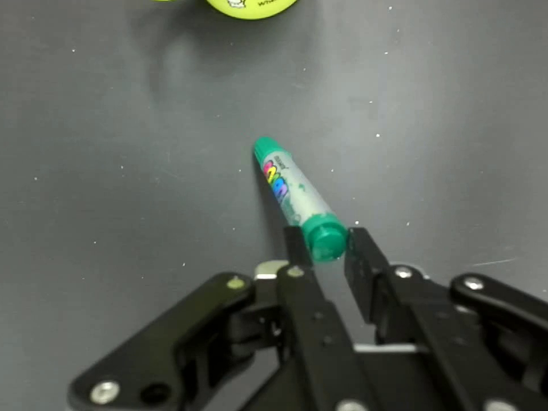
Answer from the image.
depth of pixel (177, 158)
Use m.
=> 0.282 meters
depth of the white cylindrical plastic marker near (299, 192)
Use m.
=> 0.201 meters
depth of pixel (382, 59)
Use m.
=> 0.272 meters
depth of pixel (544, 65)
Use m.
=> 0.263 meters
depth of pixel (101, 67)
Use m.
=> 0.290 meters
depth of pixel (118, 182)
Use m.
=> 0.285 meters
